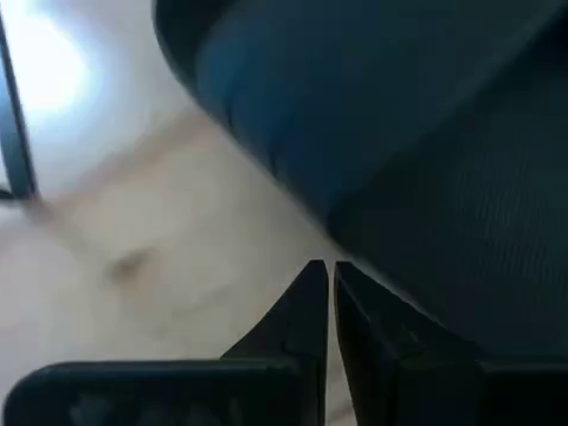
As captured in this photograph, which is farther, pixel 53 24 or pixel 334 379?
pixel 53 24

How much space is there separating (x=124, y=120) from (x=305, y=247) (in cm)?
10.4

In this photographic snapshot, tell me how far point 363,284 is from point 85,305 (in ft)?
0.44

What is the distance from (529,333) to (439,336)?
0.08 metres

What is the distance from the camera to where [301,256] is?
14.6cm

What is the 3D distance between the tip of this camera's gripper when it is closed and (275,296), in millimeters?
44

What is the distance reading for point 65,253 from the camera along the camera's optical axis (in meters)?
0.17

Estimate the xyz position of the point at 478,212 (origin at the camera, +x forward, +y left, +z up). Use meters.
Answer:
(0.132, -0.069, 0.000)

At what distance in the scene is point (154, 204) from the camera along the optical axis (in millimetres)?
168

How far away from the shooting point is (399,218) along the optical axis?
0.14 meters

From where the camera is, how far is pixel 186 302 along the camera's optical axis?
156 millimetres

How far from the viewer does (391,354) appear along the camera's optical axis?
0.208 feet

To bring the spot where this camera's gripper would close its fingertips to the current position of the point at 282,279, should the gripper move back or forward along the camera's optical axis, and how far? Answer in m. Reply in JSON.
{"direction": "forward", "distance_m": 0.038}

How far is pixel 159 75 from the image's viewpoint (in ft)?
0.59

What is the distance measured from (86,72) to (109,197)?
2.60 inches

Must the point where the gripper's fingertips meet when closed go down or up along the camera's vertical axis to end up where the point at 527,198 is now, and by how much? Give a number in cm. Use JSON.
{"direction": "up", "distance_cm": 2.4}

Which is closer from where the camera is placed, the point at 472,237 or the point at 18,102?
the point at 472,237

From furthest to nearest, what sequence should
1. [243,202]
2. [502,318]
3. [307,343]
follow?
[243,202] > [502,318] > [307,343]

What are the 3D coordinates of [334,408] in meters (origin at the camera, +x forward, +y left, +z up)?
(0.134, -0.018, -0.069)

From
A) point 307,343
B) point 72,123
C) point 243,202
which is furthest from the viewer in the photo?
point 72,123

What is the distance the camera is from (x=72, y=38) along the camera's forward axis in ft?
0.65

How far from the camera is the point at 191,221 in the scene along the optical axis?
6.35 inches

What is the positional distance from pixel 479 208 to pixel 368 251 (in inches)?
1.65

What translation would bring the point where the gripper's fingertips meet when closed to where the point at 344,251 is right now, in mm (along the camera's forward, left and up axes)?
(33, -7, 4)

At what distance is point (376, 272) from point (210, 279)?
6.6 cm

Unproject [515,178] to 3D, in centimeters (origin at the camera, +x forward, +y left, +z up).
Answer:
(13.1, -8.2, 1.2)

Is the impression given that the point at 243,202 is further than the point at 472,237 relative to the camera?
Yes
